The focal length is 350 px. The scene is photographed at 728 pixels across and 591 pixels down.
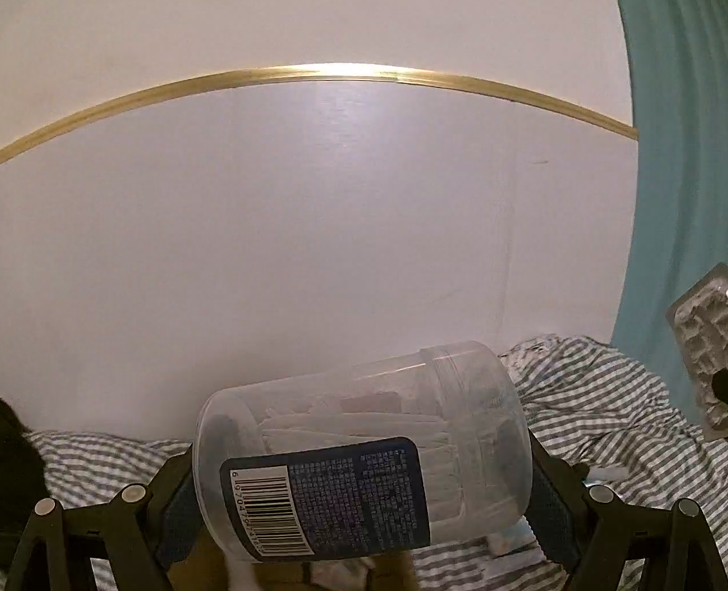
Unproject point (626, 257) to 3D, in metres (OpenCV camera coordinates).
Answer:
(0.574, -0.094, 0.614)

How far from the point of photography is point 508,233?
0.543 meters

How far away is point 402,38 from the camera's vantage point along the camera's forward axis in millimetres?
412

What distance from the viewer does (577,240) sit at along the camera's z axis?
0.574 metres

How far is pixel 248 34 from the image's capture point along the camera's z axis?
37.1 centimetres

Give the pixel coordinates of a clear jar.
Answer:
[363,442]

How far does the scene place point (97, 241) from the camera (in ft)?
1.372

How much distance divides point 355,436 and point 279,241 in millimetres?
435

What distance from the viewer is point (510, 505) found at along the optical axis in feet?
0.236

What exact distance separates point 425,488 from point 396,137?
47.6 cm

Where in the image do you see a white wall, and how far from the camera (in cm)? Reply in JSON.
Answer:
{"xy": [323, 190], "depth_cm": 47.1}

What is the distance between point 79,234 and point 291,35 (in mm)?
424

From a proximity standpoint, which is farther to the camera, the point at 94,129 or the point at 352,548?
the point at 94,129

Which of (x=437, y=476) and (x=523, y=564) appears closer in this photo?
(x=437, y=476)

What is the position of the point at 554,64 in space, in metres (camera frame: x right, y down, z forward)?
(0.329, -0.413, 0.454)

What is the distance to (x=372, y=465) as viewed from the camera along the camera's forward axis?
0.073m

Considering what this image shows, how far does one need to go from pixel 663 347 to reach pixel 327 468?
34.53 inches

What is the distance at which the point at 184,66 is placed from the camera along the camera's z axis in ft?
1.208

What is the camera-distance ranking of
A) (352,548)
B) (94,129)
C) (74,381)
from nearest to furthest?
(352,548) < (94,129) < (74,381)
